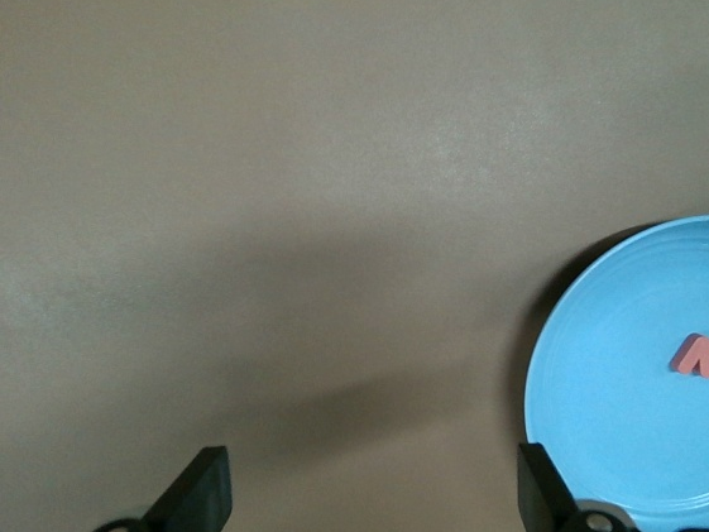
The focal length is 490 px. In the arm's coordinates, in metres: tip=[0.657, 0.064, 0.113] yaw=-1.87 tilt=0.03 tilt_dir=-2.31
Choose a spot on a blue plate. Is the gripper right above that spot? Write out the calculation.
Blue plate: pixel (607, 449)
Spot straight below the gripper: (381, 352)
Error right in the image ≈ 0.132 m
Error up in the image ≈ -0.061 m
Image right, in the arm's axes = (cos(yaw), sin(yaw)) = (cos(-1.87), sin(-1.87)) = (-0.295, -0.956)
Image up, in the arm's axes = (-sin(yaw), cos(yaw)) = (0.956, -0.295)
Move = error right × image right + error up × image up = 0.132 × (-0.295, -0.956) + (-0.061) × (0.956, -0.295) = (-0.097, -0.108) m
New position = tip + move = (0.657, 0.064) + (-0.097, -0.108) = (0.560, -0.044) m
Distance to move = √((-0.097)² + (-0.108)²) = 0.145 m
Lined up (within 0.02 m)? 0.145 ≥ 0.02, so no
